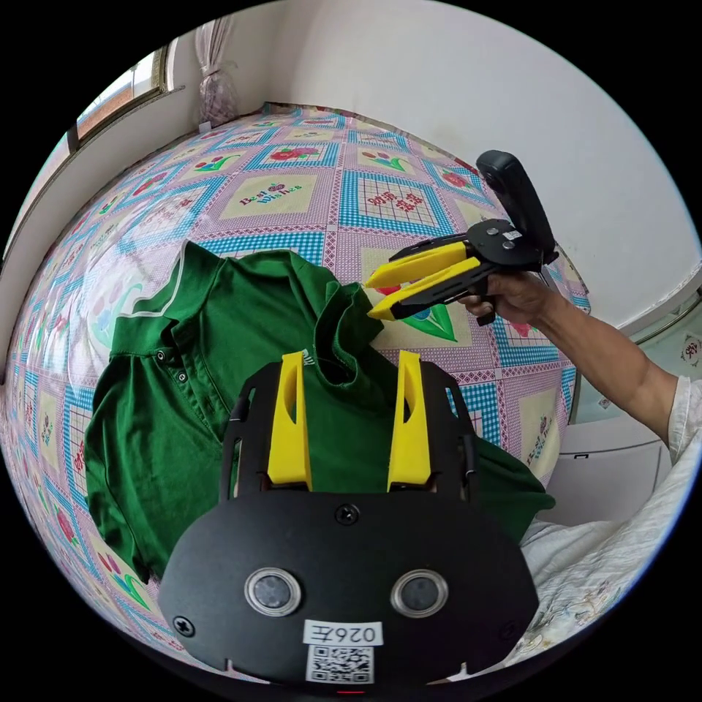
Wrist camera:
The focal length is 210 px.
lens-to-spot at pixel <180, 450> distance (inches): 7.5
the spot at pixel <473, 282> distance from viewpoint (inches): 5.7
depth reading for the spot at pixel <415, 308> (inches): 6.4
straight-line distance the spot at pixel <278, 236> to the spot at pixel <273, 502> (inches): 15.6
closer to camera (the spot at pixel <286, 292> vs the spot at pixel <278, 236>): spot at pixel <286, 292>
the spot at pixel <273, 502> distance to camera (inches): 1.9
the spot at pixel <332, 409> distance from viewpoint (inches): 9.6
